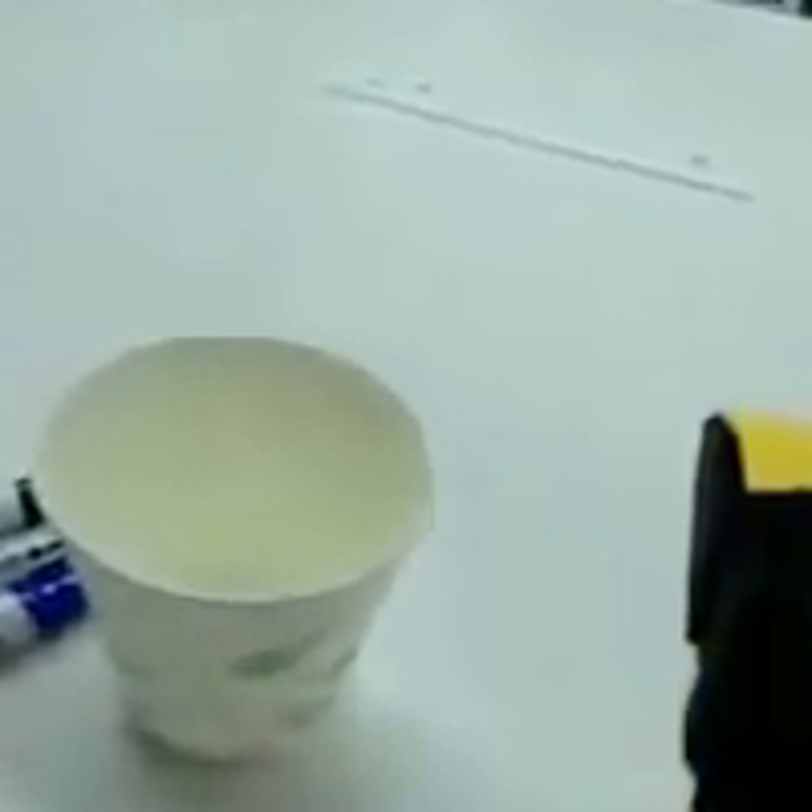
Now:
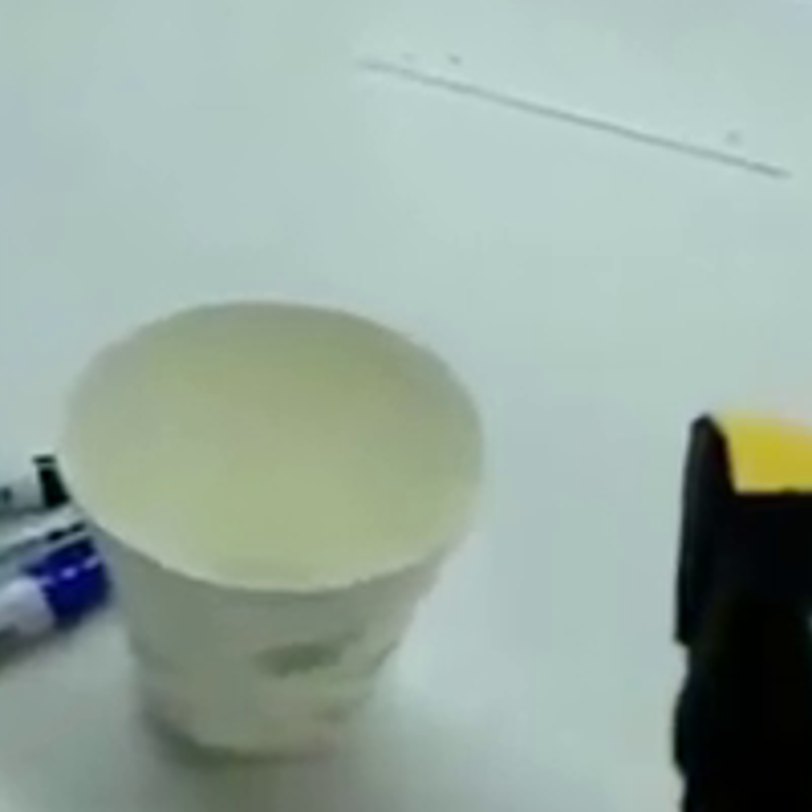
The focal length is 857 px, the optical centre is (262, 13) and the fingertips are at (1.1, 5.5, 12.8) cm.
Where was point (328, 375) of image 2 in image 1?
[292, 404]
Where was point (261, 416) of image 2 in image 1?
[228, 441]
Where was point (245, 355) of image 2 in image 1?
[215, 384]
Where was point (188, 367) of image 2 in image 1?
[162, 394]
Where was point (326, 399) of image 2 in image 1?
[290, 426]
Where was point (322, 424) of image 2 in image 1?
[285, 449]
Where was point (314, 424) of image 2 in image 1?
[278, 449]
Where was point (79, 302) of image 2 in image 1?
[59, 328]
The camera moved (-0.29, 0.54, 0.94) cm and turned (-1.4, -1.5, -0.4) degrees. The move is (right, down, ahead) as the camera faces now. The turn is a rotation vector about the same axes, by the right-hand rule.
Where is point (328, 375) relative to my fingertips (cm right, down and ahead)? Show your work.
In image 1: (292, 404)
Lens distortion: too large to triangulate
Depth by eye ≈ 15.1 cm
Right of the camera ≈ 1.3 cm
Down from the camera ≈ 6.8 cm
Offset = (right, down, depth) − fingertips = (1.3, 6.8, 15.1) − (1.1, 5.5, 12.8) = (0.2, 1.3, 2.3) cm
Between the fingers? no
